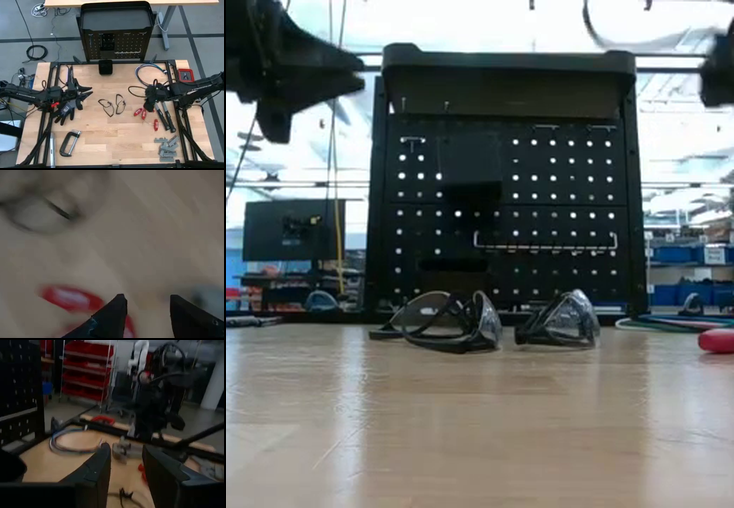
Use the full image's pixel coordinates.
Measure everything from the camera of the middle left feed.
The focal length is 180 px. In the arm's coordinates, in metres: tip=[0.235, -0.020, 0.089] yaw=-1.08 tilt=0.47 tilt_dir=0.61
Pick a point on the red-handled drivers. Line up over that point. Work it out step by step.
Red-handled drivers: pixel (69, 298)
Going straight down, the gripper lands at: (145, 293)
Offset right in the picture ≈ -0.092 m
Offset up in the picture ≈ -0.006 m
Picture right, in the arm's axes = (cos(yaw), sin(yaw)) = (cos(-1.08), sin(-1.08)) = (0.471, -0.882)
Picture up, in the arm's axes = (-sin(yaw), cos(yaw)) = (0.882, 0.471)
Move = offset right · picture right + offset up · picture up = -0.092 · (0.471, -0.882) + (-0.006) · (0.882, 0.471) = (-0.049, 0.078) m
Goal = tip + move = (0.235, -0.020) + (-0.049, 0.078) = (0.186, 0.058) m
Distance to move = √((-0.049)² + 0.078²) = 0.092 m
Lined up already (within 0.02 m)? 0.092 ≥ 0.02, so no
